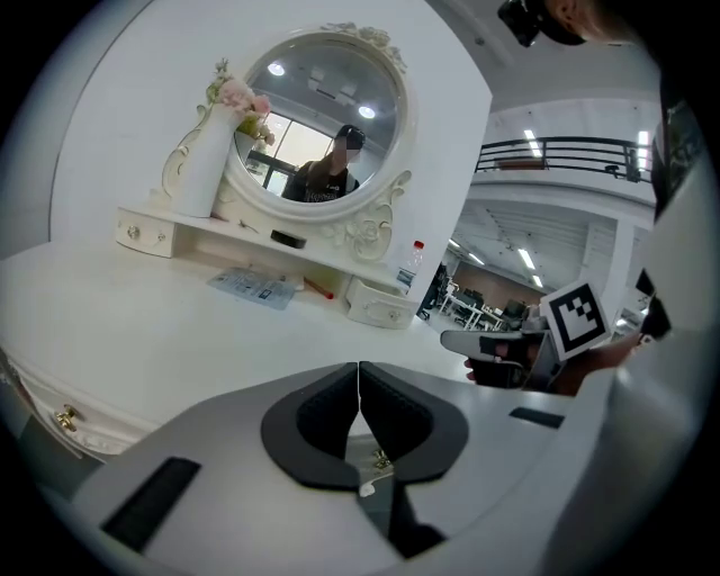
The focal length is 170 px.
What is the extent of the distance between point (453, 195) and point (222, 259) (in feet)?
2.706

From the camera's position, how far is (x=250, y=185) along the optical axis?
320 millimetres

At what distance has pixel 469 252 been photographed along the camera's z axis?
413.6 cm

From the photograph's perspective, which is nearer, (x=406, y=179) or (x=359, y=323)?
(x=359, y=323)

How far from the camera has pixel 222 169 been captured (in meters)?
0.267

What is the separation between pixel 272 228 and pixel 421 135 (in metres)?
0.561

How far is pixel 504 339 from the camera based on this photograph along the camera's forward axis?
0.144 metres

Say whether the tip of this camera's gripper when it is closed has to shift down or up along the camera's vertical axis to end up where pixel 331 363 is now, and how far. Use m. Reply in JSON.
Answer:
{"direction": "down", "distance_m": 0.049}

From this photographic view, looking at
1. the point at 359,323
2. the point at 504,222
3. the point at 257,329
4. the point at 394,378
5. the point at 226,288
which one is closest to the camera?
the point at 394,378

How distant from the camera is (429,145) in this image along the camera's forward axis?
469mm

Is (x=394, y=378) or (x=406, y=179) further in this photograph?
(x=406, y=179)

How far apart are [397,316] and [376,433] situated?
0.977ft

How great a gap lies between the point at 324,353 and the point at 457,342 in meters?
0.174

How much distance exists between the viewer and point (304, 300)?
13.39 inches

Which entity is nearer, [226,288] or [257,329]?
[257,329]

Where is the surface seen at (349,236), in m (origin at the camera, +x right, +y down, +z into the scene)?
(-0.028, -0.139, 0.471)

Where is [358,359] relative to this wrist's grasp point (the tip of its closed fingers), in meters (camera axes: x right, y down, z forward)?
(-0.009, 0.056, 0.128)

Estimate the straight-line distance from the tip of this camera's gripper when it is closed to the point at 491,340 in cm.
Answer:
14.4

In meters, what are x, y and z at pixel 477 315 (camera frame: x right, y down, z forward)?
(3.972, 1.007, 4.988)

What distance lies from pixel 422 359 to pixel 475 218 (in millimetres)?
4303

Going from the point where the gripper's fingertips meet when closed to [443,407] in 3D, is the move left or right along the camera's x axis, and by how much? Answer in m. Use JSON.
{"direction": "right", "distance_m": 0.026}

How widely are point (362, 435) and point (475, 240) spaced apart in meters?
5.077

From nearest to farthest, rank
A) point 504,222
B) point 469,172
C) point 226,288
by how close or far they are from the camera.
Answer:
1. point 226,288
2. point 469,172
3. point 504,222

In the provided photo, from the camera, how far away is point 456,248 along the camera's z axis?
421.2cm

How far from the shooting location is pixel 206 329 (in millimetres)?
161

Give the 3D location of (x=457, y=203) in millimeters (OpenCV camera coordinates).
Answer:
(418, -353, 624)

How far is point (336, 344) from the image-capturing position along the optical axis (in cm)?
25.1
